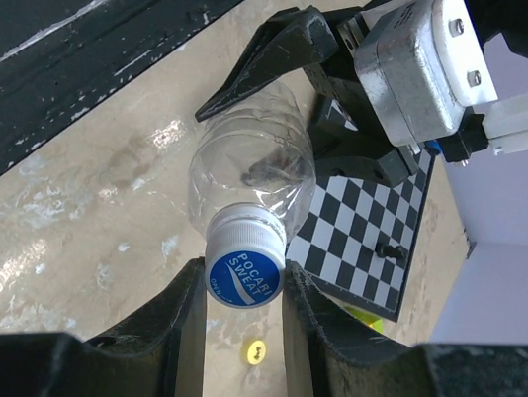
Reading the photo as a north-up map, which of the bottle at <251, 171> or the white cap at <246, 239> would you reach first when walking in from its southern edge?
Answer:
the white cap
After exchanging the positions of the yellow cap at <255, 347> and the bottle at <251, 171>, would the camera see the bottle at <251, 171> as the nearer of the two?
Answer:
no
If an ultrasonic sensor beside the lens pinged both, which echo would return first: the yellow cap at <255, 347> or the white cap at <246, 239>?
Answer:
the white cap
